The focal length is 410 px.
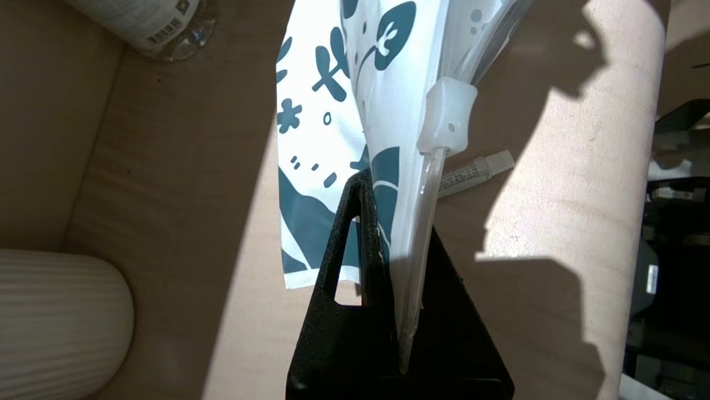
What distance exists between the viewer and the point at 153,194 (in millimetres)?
277

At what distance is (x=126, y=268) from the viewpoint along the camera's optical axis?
0.271 metres

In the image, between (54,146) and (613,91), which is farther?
(54,146)

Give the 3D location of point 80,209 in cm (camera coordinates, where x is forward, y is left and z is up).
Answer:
(29.5, 20.6, -0.7)

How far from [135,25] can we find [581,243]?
0.282m

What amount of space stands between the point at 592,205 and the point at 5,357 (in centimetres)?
28.9

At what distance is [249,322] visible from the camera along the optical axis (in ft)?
0.779

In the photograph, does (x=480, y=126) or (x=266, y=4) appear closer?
(x=480, y=126)

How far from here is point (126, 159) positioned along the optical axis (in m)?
0.291

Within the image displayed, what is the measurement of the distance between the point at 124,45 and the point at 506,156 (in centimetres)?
29.5

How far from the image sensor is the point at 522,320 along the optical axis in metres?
0.197

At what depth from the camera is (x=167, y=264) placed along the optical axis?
26.3 cm

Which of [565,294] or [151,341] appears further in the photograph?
[151,341]

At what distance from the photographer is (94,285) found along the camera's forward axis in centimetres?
24.0

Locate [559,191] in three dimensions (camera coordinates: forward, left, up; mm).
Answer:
(204, -101, 4)

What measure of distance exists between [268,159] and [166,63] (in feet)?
0.404

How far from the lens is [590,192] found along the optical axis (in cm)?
20.0

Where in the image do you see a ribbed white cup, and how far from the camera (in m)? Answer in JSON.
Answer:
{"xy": [35, 321], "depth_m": 0.199}
